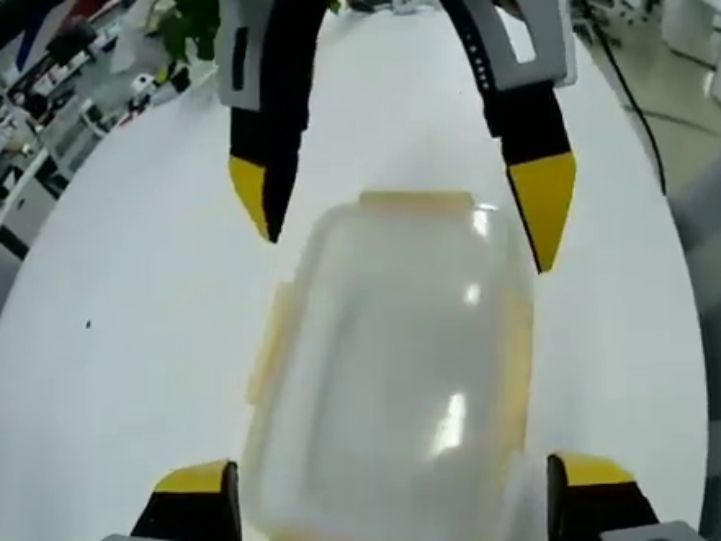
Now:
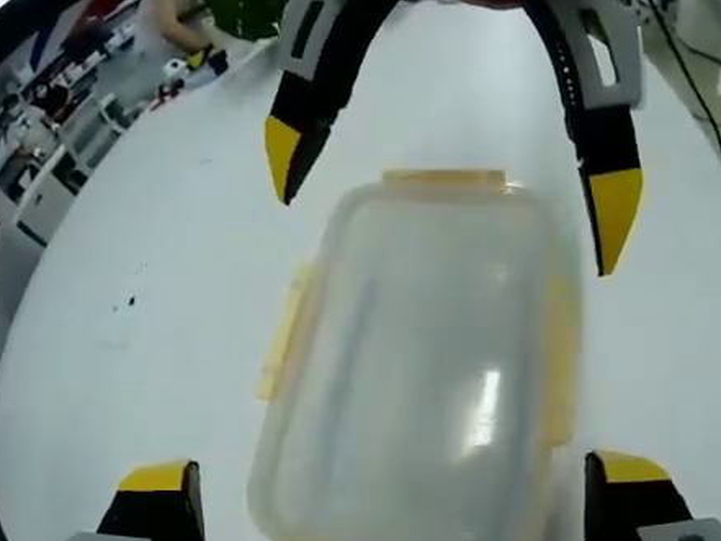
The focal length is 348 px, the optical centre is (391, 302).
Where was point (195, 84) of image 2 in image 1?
[160, 100]
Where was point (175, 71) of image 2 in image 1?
[143, 86]
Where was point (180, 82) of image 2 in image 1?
[147, 98]
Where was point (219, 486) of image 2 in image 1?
hidden
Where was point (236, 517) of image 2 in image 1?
hidden
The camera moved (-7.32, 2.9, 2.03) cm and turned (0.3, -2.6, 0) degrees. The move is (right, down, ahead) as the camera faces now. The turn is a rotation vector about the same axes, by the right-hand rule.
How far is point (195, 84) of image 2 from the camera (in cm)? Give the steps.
Match in image 1: (160, 100)
Lens distortion: too large to triangulate
Depth by eye ≈ 60.6 cm
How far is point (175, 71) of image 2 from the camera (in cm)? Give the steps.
Match in image 1: (143, 86)
Lens distortion: too large to triangulate
Depth by eye ≈ 63.6 cm
